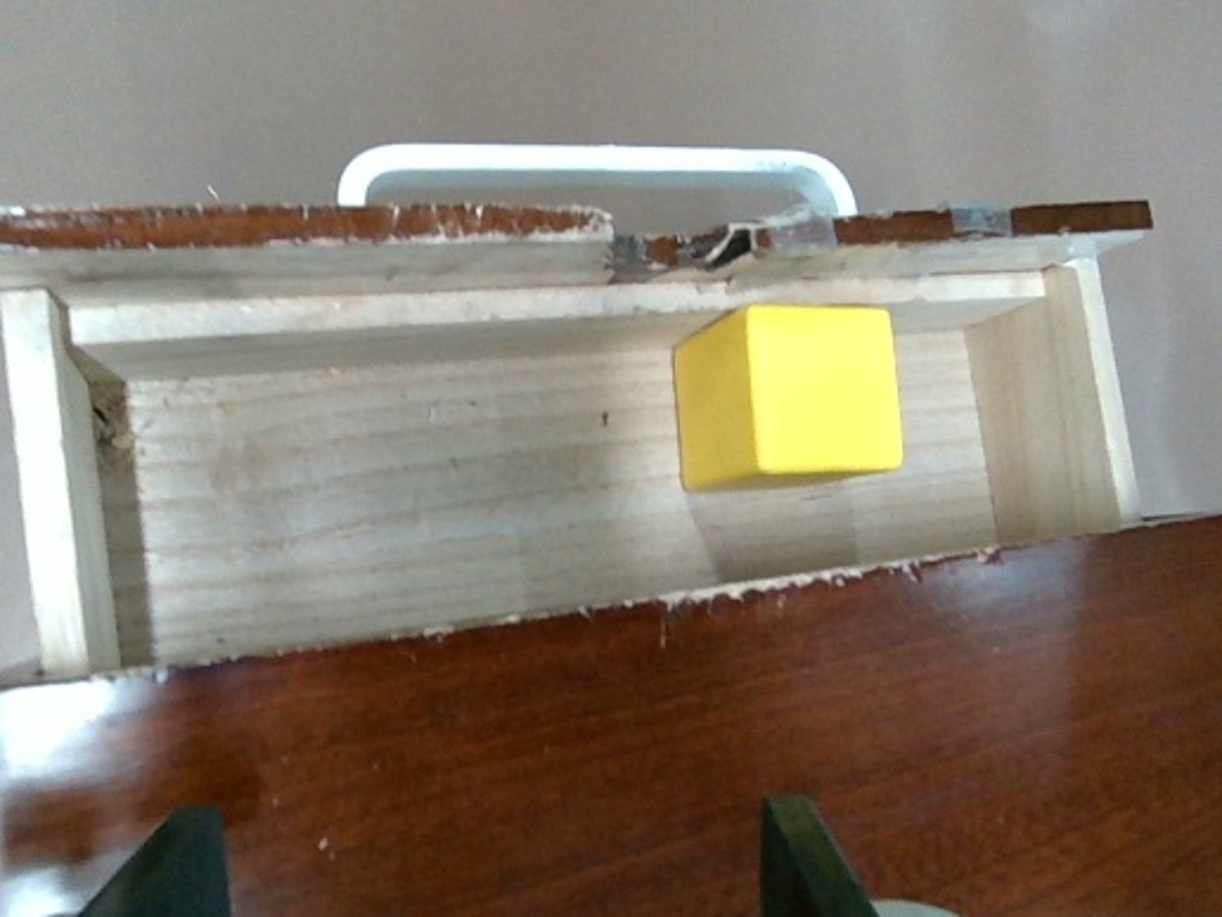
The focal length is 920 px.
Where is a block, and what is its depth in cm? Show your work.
Position in the image: (785, 385)
Edges: (677, 403), (897, 381)
Span in pixels = √((897 - 677)² + (403 - 381)²) = 221 px
Actual span ≈ 6.6 cm
Distance = focal length · actual span / span in pixels = 920 · 6.6 / 221 = 27.5 cm
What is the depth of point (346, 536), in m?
0.27
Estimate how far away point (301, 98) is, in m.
0.40
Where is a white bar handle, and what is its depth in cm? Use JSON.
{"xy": [415, 164], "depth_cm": 25.4}
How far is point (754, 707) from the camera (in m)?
0.21
